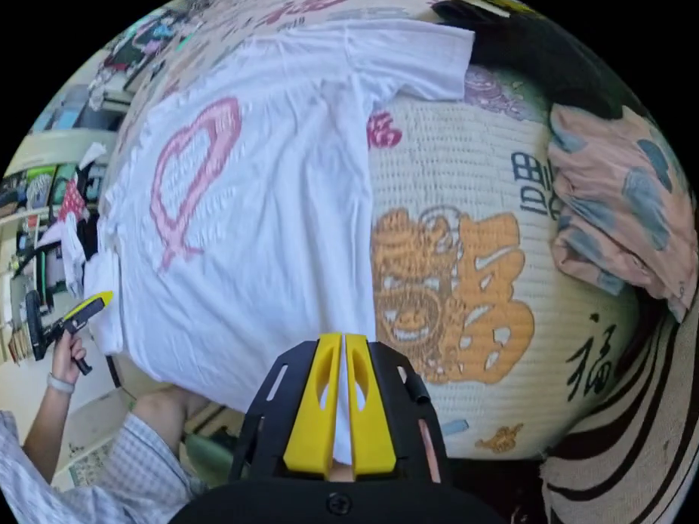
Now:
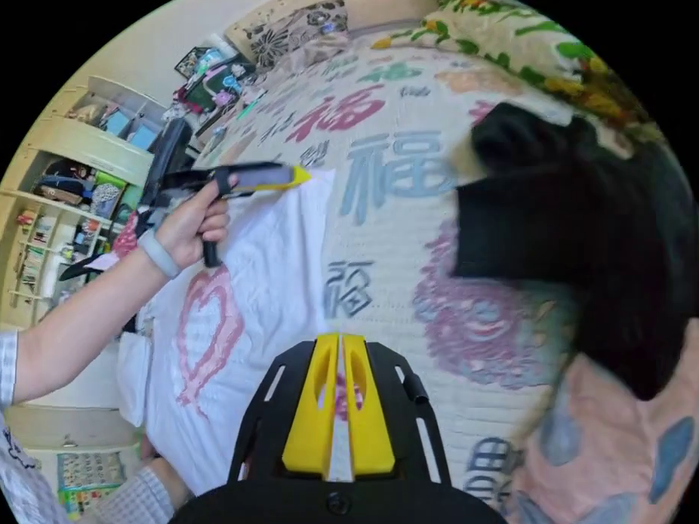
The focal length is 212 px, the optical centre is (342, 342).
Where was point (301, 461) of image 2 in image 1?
on the gripper
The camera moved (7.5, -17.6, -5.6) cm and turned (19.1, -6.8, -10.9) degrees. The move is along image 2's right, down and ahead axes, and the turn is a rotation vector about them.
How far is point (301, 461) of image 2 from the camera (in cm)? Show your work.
In image 1: it moves with the camera, so can't triangulate
Estimated depth ≈ 5.9 cm
